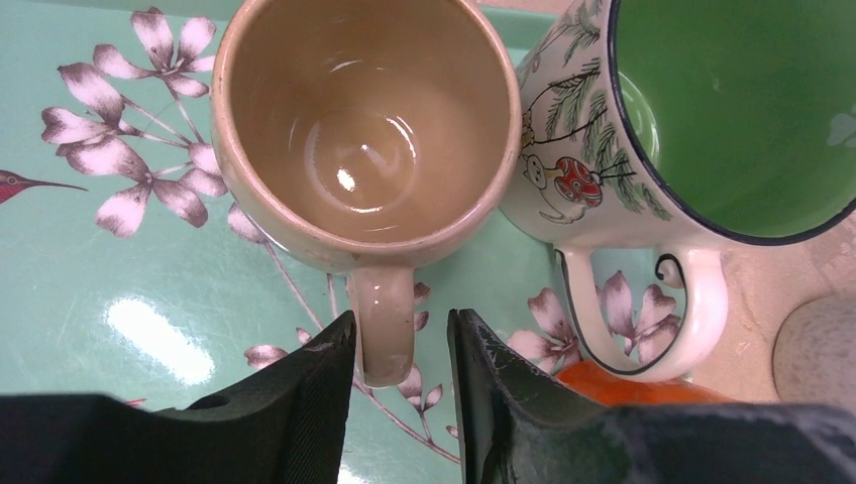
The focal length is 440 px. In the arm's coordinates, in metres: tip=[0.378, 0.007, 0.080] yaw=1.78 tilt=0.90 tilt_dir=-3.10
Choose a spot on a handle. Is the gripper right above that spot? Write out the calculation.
Handle: at (379, 284)
Where the gripper would land: (411, 319)
Gap right in the image ≈ -0.014 m
Gap up in the image ≈ 0.013 m
Image right, in the arm's axes = (cos(yaw), sin(yaw)) = (cos(1.78), sin(1.78)) = (-0.208, 0.978)
Image up, in the arm's axes = (-sin(yaw), cos(yaw)) = (-0.978, -0.208)
Move = gap right × image right + gap up × image up = -0.014 × (-0.208, 0.978) + 0.013 × (-0.978, -0.208) = (-0.010, -0.016) m
Goal = tip + move = (0.378, 0.007) + (-0.010, -0.016) = (0.368, -0.009) m
Length of the move = √((-0.010)² + (-0.016)²) = 0.019 m
Lined up (within 0.02 m)? 0.019 < 0.02, so yes
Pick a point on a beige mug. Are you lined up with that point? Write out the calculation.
Beige mug: at (366, 101)
Where the gripper would land: (411, 319)
Gap right in the image ≈ -0.015 m
Gap up in the image ≈ 0.080 m
Image right, in the arm's axes = (cos(yaw), sin(yaw)) = (cos(1.78), sin(1.78)) = (-0.208, 0.978)
Image up, in the arm's axes = (-sin(yaw), cos(yaw)) = (-0.978, -0.208)
Move = gap right × image right + gap up × image up = -0.015 × (-0.208, 0.978) + 0.080 × (-0.978, -0.208) = (-0.075, -0.031) m
Goal = tip + move = (0.378, 0.007) + (-0.075, -0.031) = (0.303, -0.024) m
Length of the move = √((-0.075)² + (-0.031)²) = 0.081 m
Lined up (within 0.02 m)? 0.081 ≥ 0.02, so no
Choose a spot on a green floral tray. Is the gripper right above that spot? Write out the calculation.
Green floral tray: at (155, 303)
Where the gripper would land: (411, 319)
Gap right in the image ≈ -0.103 m
Gap up in the image ≈ 0.002 m
Image right, in the arm's axes = (cos(yaw), sin(yaw)) = (cos(1.78), sin(1.78)) = (-0.208, 0.978)
Image up, in the arm's axes = (-sin(yaw), cos(yaw)) = (-0.978, -0.208)
Move = gap right × image right + gap up × image up = -0.103 × (-0.208, 0.978) + 0.002 × (-0.978, -0.208) = (0.019, -0.101) m
Goal = tip + move = (0.378, 0.007) + (0.019, -0.101) = (0.397, -0.094) m
Length of the move = √(0.019² + (-0.101)²) = 0.103 m
Lined up (within 0.02 m)? 0.103 ≥ 0.02, so no
